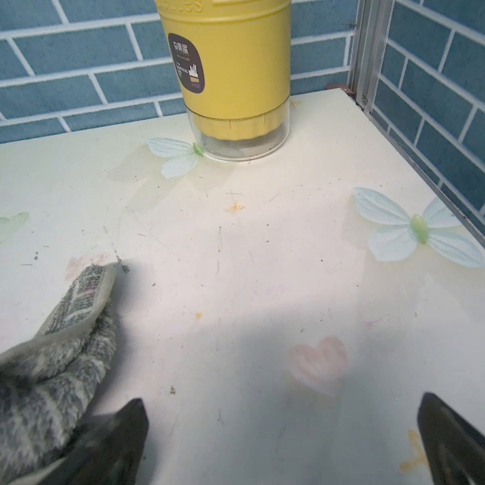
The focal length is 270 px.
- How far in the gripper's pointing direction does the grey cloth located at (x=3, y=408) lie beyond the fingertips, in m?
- Looking down the gripper's axis, the fingertips are behind the grey cloth located at (x=3, y=408) by 0.015 m.
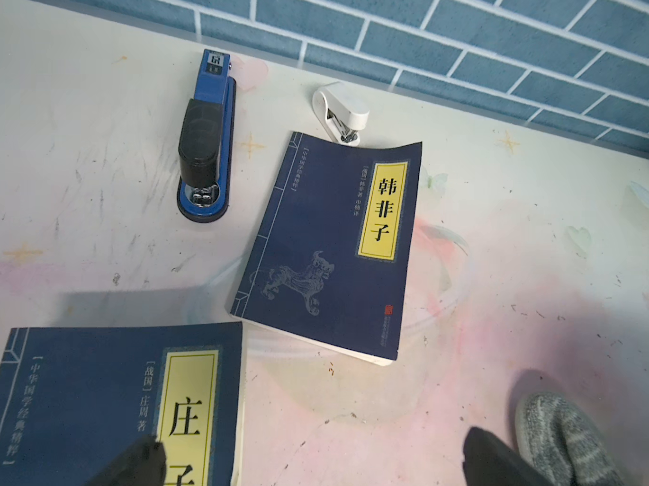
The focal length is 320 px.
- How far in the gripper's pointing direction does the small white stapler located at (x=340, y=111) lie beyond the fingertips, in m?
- Looking down the gripper's axis, the fingertips are behind the small white stapler located at (x=340, y=111) by 0.268 m.
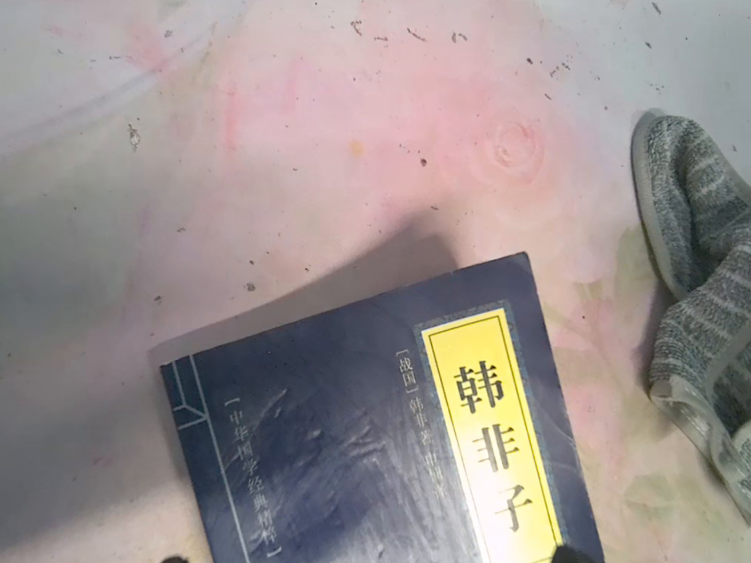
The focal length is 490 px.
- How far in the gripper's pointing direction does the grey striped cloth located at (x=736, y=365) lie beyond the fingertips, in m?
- Looking down the gripper's axis, the fingertips are behind the grey striped cloth located at (x=736, y=365) by 0.134 m.
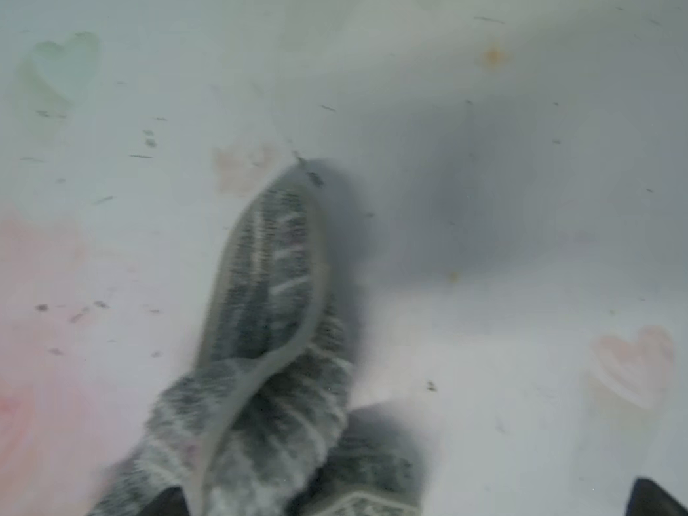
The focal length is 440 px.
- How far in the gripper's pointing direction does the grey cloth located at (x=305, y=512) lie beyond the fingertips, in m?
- Looking down the gripper's axis, the fingertips are behind the grey cloth located at (x=305, y=512) by 0.038 m.
